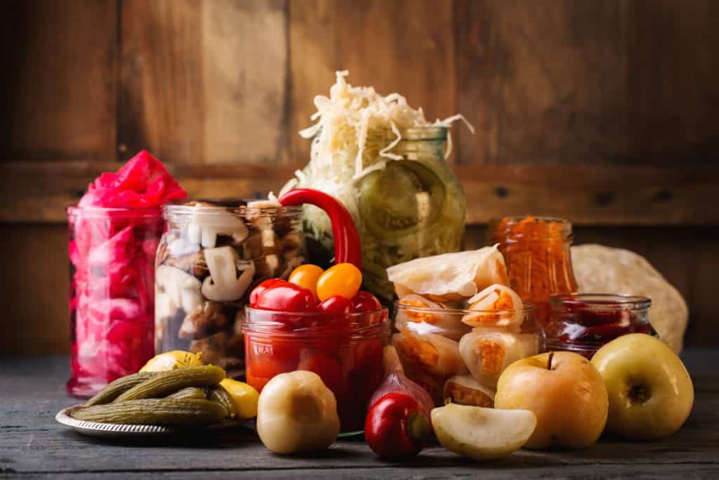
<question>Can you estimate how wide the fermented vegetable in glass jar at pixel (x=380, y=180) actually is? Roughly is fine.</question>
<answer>~132mm</answer>
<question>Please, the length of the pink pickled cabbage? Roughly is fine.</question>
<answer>~199mm</answer>
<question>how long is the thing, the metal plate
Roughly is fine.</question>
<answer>~133mm</answer>
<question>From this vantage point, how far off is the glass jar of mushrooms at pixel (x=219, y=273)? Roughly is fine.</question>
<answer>~1060mm</answer>
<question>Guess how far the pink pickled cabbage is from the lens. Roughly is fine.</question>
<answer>~1121mm</answer>
